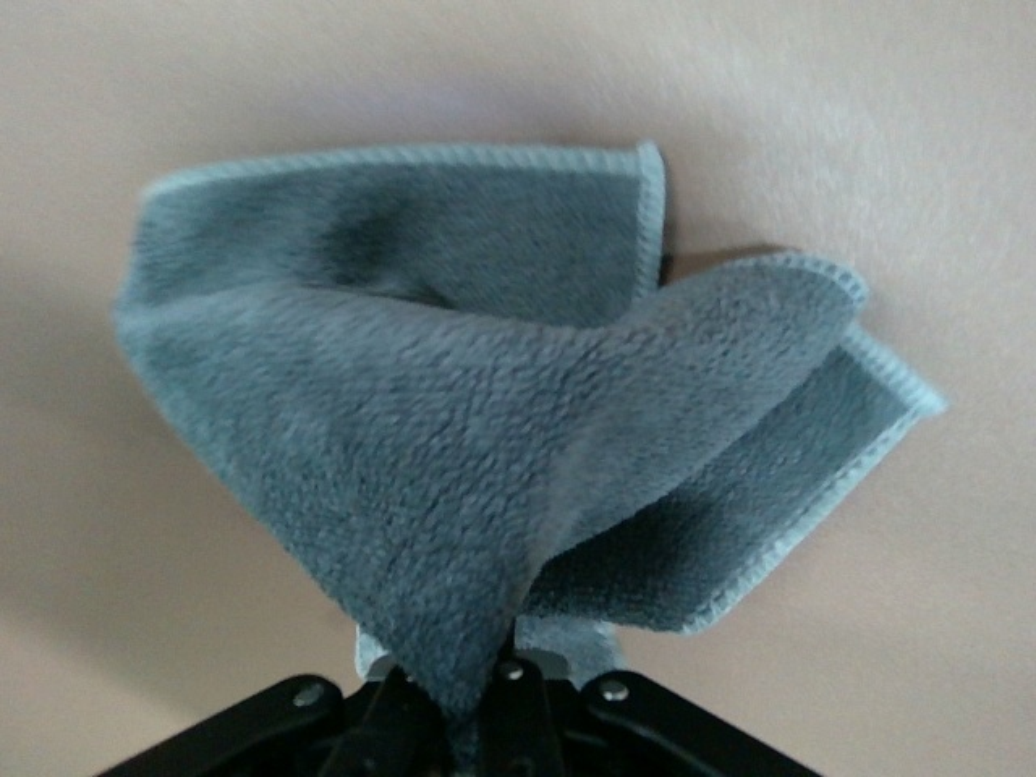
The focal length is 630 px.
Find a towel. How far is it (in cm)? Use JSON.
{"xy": [423, 348], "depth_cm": 11.5}
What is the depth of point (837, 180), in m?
0.130
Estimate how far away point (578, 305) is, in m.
0.148
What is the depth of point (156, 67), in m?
0.145
